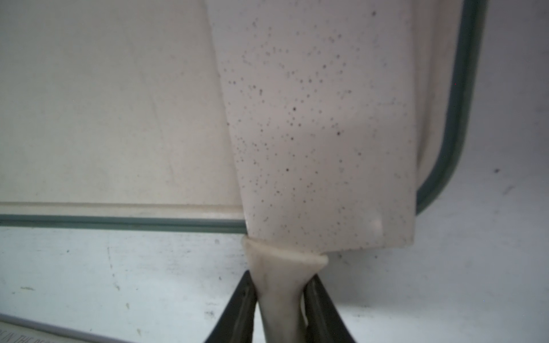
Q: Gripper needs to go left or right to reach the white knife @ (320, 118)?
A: Right
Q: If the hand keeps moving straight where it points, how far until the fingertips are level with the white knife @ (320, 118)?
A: 0.009 metres
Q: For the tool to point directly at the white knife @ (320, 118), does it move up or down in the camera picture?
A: Up
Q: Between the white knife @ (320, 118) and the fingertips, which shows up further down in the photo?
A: The fingertips
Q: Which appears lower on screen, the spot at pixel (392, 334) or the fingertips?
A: The spot at pixel (392, 334)
